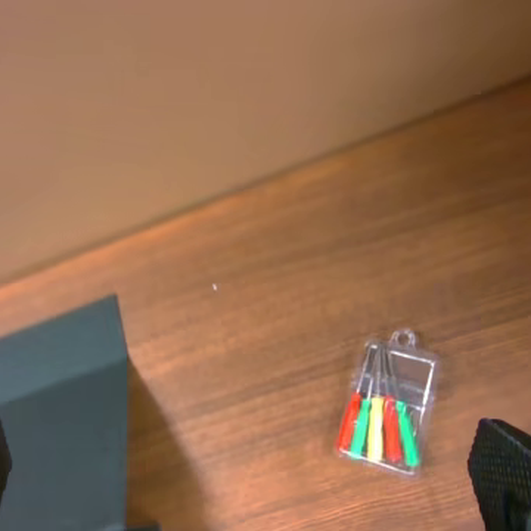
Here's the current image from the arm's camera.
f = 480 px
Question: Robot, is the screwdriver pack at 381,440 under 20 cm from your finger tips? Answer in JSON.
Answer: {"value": false}

